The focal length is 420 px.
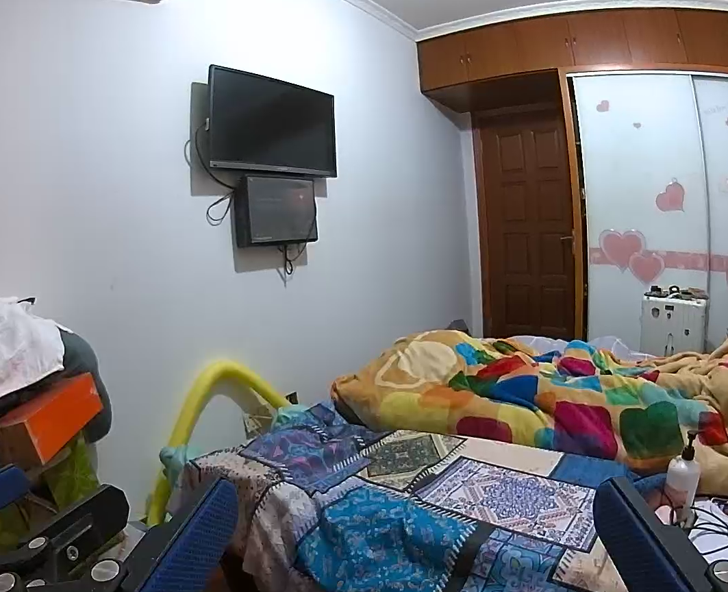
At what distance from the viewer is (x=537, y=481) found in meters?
0.653

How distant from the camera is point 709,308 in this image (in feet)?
6.001

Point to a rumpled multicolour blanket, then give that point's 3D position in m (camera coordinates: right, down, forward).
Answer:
[561, 403], at (0.447, 0.236, 0.857)

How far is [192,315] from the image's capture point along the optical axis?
1477 millimetres

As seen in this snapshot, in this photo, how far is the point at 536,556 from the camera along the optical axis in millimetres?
463

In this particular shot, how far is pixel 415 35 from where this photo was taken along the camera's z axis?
267.2 centimetres

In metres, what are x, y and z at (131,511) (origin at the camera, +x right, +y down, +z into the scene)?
(-0.847, 0.707, 1.183)

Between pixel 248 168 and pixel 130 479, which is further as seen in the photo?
pixel 248 168

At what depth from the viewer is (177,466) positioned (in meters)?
1.167

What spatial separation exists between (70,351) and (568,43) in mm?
2908

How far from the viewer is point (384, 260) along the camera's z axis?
2.449 metres

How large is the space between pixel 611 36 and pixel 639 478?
257.9 cm

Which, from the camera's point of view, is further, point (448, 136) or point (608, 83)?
point (448, 136)

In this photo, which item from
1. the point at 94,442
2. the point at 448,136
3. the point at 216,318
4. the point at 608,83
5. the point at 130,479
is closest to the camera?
the point at 94,442

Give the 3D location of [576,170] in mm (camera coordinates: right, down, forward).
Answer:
(1246, -805, 2245)

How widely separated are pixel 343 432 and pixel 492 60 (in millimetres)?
2574

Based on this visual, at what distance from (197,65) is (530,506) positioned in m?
1.803

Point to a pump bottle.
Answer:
(684, 471)

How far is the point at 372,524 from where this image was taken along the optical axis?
0.614 meters
